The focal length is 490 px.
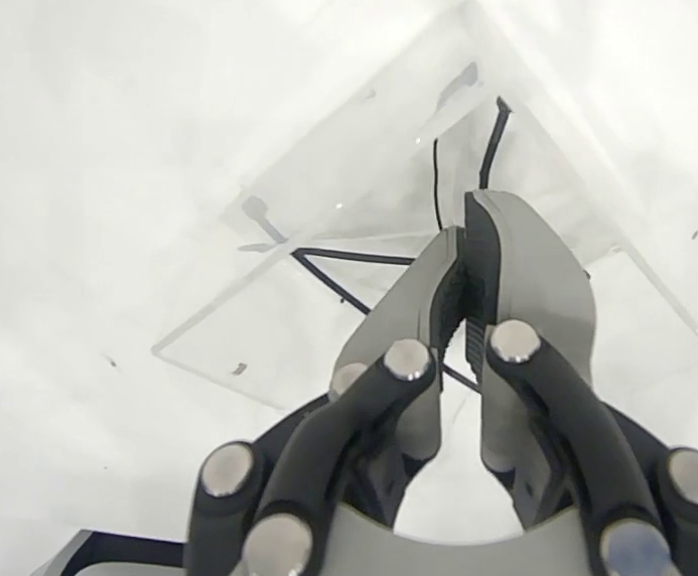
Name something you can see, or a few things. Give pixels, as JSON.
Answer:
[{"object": "black tie", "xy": [493, 135]}, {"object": "clear box", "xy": [658, 295]}]

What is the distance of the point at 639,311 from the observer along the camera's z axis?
0.494 feet

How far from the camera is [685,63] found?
9.0 centimetres

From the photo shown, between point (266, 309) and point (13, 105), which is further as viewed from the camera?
point (266, 309)

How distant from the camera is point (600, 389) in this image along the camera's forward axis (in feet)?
0.603

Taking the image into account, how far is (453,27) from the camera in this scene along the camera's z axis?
3.63 inches

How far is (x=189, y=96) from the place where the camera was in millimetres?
111

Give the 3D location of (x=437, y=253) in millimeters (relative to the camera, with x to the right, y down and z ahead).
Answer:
(22, -8, 114)

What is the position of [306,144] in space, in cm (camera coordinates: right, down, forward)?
(-1.0, -3.5, 11.7)

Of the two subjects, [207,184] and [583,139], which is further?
[207,184]

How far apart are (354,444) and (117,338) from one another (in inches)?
5.07

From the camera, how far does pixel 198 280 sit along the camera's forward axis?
15.6 centimetres

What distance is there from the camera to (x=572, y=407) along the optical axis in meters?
0.073

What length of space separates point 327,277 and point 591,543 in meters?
0.104

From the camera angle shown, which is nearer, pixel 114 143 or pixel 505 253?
pixel 505 253

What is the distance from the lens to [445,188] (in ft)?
0.400

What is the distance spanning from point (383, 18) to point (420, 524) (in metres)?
0.287

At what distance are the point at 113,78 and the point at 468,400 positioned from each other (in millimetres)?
159
